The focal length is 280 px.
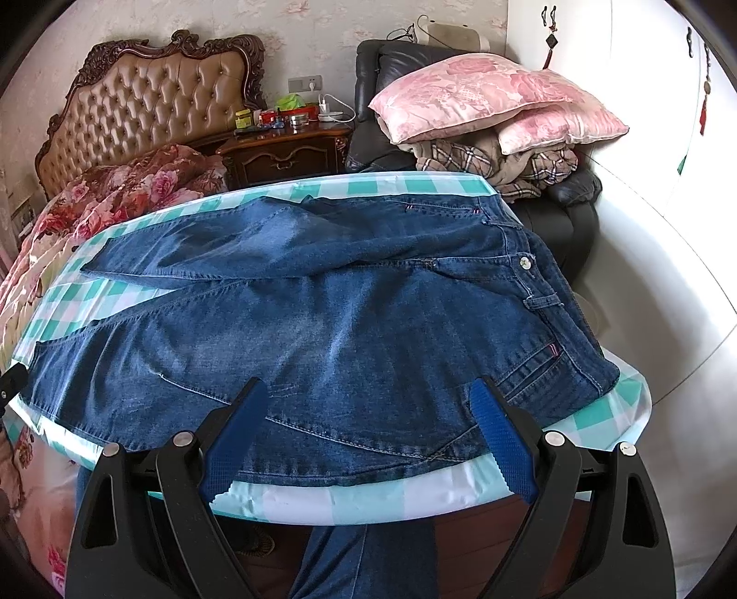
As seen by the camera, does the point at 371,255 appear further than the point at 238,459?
Yes

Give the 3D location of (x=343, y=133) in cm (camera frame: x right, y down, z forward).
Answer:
(-11.3, -70.2, 100.0)

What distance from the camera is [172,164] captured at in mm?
916

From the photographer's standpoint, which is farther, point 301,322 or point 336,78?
point 336,78

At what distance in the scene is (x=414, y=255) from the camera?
0.33 meters

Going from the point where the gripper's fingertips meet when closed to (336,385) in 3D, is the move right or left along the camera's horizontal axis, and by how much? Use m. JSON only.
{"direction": "left", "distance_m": 0.031}

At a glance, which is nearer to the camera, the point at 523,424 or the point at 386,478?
the point at 523,424

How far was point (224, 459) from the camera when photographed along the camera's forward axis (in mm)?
67

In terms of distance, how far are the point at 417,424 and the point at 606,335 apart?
989mm

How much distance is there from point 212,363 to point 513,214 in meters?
0.50

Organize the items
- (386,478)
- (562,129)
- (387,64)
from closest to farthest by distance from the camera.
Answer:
(386,478) → (562,129) → (387,64)

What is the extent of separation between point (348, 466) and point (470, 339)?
0.16 meters

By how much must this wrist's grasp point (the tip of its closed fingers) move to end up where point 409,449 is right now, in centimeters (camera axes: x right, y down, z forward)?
(2.8, 7.4, 6.8)

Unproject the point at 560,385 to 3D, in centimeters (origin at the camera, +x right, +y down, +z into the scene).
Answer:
(17.8, 7.4, 21.7)

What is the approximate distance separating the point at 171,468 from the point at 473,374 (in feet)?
0.76

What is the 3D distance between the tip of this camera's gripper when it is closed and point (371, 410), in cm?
10.3

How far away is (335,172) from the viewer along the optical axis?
1104 millimetres

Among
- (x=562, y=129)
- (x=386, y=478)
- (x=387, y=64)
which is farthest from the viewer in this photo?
(x=387, y=64)

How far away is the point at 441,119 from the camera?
0.61 metres

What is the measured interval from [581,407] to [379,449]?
0.20 metres

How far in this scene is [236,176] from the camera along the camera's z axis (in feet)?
3.41

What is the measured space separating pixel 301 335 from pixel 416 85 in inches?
31.93

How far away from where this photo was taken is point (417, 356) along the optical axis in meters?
0.25

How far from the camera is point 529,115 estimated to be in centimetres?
59.6

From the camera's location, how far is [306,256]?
325mm

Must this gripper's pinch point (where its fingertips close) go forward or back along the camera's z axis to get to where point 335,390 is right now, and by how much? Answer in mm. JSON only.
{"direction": "forward", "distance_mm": 105}

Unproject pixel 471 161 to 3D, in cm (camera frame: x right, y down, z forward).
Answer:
(28.6, -41.2, 69.7)
